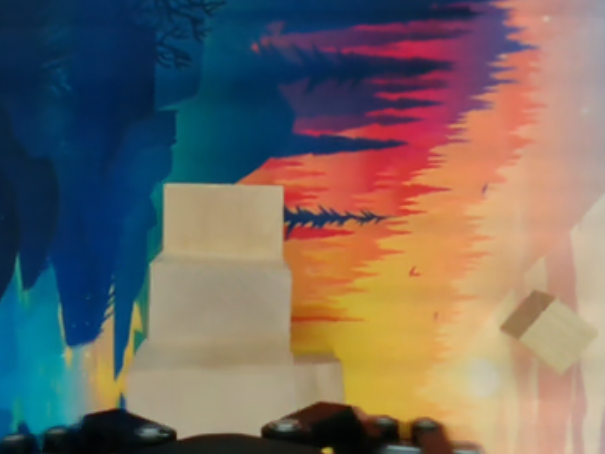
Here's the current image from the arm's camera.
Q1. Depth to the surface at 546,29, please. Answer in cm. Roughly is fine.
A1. 44 cm, roughly.

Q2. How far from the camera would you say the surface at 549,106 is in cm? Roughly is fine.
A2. 45 cm or so.

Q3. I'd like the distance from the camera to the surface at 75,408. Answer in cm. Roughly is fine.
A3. It's about 43 cm away.

